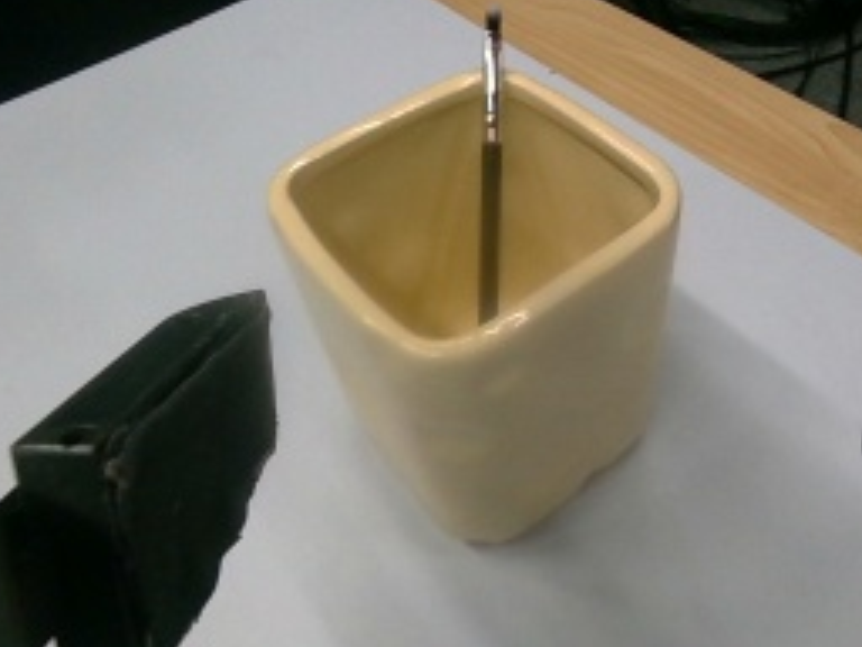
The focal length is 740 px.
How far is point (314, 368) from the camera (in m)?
0.283
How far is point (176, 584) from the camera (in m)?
0.071
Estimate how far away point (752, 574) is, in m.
0.223
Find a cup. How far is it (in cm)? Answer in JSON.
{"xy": [493, 385], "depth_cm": 15.8}
